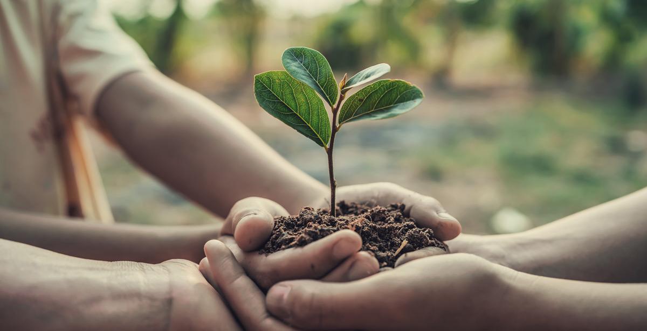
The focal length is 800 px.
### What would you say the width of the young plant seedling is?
87 mm.

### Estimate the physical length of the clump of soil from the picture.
90 mm.

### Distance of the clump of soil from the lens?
431 mm.

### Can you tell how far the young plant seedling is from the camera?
427 mm.

